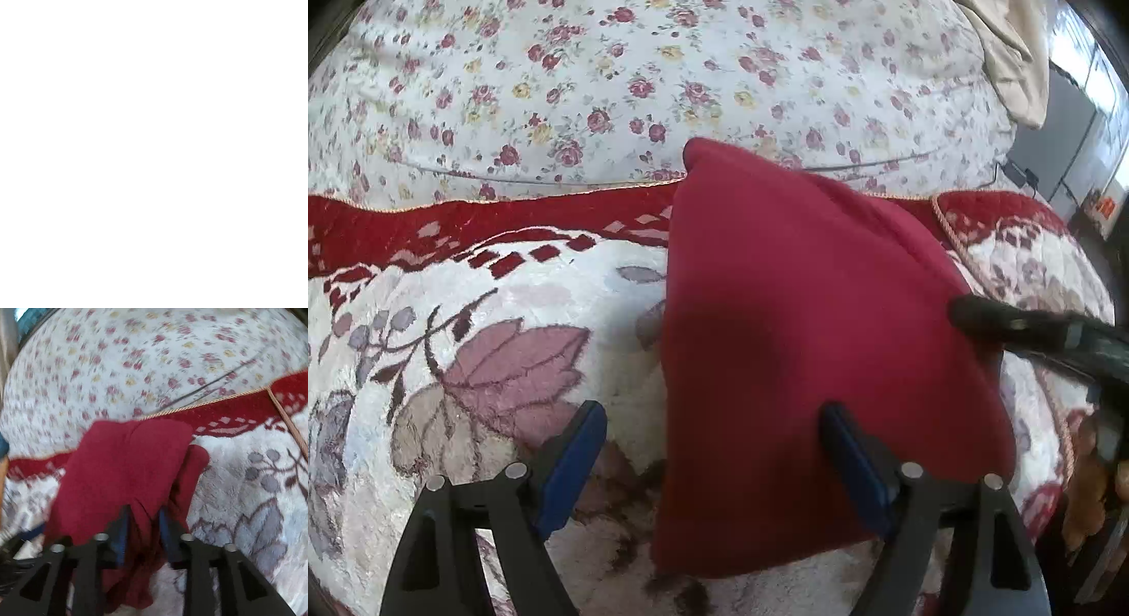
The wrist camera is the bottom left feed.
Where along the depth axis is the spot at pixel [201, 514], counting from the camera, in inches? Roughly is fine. Somewhere near 6 inches.
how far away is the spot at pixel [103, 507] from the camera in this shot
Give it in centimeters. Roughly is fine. About 14 centimeters.
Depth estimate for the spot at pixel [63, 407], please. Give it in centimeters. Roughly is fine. Somewhere near 38 centimeters.
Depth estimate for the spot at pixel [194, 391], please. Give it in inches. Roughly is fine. Approximately 12 inches.
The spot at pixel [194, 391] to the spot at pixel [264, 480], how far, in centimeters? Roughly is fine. Around 25 centimeters, point to point.
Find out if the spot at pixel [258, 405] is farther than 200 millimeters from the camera Yes.
